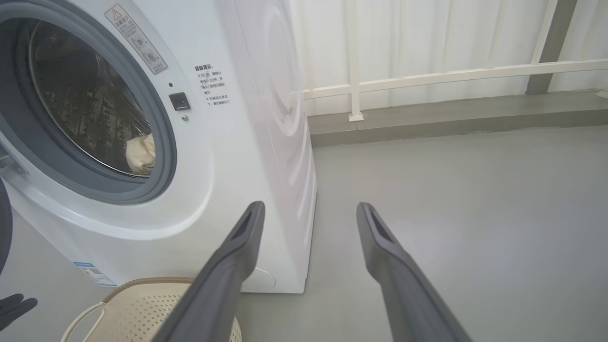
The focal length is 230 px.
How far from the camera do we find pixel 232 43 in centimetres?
26.2

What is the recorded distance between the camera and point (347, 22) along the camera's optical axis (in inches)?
39.12

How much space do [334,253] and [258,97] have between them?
1.520 feet

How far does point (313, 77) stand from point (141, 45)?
3.259 ft

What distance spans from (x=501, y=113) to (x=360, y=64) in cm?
67.3

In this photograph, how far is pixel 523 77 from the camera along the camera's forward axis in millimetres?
1103

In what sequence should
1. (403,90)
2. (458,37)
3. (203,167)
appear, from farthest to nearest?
(403,90)
(458,37)
(203,167)

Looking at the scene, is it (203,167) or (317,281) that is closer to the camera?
(203,167)

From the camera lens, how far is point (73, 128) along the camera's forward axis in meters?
0.52

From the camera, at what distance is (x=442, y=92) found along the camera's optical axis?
119.8cm

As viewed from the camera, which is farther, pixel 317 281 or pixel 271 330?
pixel 317 281

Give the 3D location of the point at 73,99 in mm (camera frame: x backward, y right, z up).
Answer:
(-549, -559, 217)

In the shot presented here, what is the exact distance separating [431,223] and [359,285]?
11.41 inches

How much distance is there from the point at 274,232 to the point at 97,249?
44.4 cm

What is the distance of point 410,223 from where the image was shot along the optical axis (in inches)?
26.96

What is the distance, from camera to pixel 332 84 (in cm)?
117.2

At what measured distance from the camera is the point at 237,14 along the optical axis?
0.27m

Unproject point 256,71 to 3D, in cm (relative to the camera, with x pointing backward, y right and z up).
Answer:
(-32.6, -6.5, 16.3)

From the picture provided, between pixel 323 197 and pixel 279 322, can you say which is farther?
pixel 323 197

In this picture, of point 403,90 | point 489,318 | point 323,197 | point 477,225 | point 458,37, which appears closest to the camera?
point 489,318

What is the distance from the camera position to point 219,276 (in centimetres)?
7.0

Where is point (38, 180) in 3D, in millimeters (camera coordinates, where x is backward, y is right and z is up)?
(-444, -529, 15)

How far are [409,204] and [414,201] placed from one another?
0.081 ft
